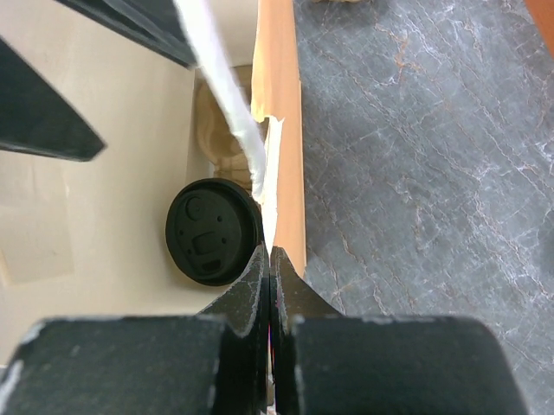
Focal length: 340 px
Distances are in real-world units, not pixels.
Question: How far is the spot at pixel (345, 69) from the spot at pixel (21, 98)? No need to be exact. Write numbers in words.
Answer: Three hundred thirty-eight millimetres

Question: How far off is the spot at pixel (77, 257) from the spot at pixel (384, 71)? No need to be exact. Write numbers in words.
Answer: Three hundred fifty-three millimetres

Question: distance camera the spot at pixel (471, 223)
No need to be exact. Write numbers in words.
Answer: Three hundred sixty-eight millimetres

